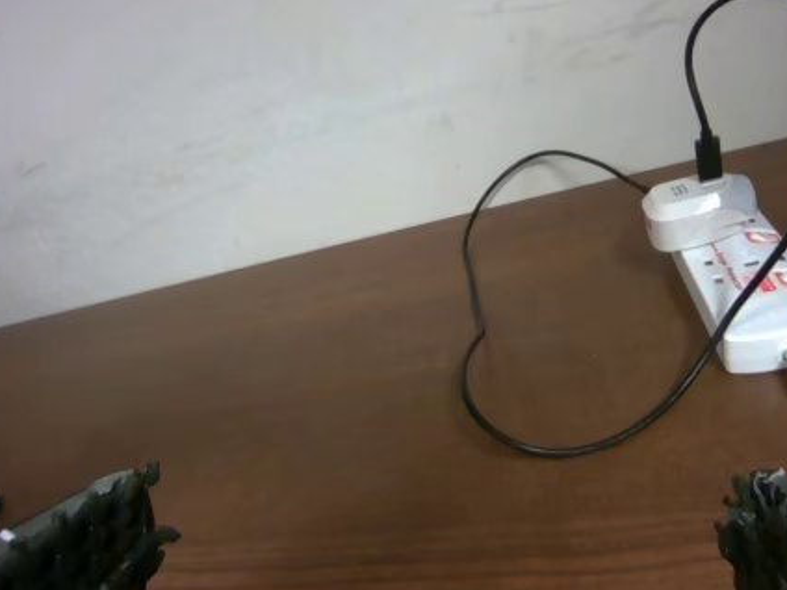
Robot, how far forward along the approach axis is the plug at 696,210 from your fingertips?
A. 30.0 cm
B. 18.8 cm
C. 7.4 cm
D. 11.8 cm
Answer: A
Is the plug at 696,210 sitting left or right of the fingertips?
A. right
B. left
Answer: A
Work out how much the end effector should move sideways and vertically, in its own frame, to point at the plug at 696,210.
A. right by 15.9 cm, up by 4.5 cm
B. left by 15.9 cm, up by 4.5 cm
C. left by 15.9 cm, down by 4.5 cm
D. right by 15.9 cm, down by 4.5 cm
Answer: D
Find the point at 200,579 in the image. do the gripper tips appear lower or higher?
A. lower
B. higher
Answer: B
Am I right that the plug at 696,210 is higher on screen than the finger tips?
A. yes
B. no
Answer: A
